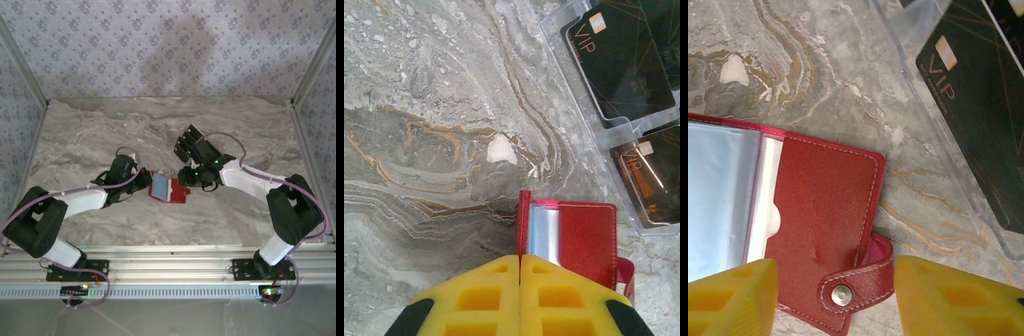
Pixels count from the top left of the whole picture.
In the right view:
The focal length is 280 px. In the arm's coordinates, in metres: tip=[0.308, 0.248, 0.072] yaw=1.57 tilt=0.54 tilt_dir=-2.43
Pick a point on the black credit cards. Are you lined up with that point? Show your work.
Black credit cards: pixel (990, 100)
Spot straight below the gripper: (872, 230)
Gap right in the picture: about 0.048 m
Gap up in the picture: about 0.056 m
Picture right, in the arm's axes = (cos(yaw), sin(yaw)) = (cos(1.57), sin(1.57)) = (0.001, 1.000)
Picture up, in the arm's axes = (-sin(yaw), cos(yaw)) = (-1.000, 0.001)
Move = gap right * picture right + gap up * picture up = 0.048 * (0.001, 1.000) + 0.056 * (-1.000, 0.001) = (-0.056, 0.048) m
Goal = tip + move = (0.308, 0.248) + (-0.056, 0.048) = (0.252, 0.296) m
Distance to move = sqrt((-0.056)^2 + 0.048^2) = 0.074 m
Lined up (within 0.02 m)? 0.074 >= 0.02, so no
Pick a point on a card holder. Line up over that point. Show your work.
Card holder: pixel (818, 208)
Spot straight below the gripper: (872, 230)
Gap right in the picture: about -0.029 m
Gap up in the picture: about 0.010 m
Picture right, in the arm's axes = (cos(yaw), sin(yaw)) = (cos(1.57), sin(1.57)) = (0.001, 1.000)
Picture up, in the arm's axes = (-sin(yaw), cos(yaw)) = (-1.000, 0.001)
Move = gap right * picture right + gap up * picture up = -0.029 * (0.001, 1.000) + 0.010 * (-1.000, 0.001) = (-0.010, -0.029) m
Goal = tip + move = (0.308, 0.248) + (-0.010, -0.029) = (0.298, 0.219) m
Distance to move = sqrt((-0.010)^2 + (-0.029)^2) = 0.031 m
Lined up before the move (within 0.02 m)? 0.031 >= 0.02, so no
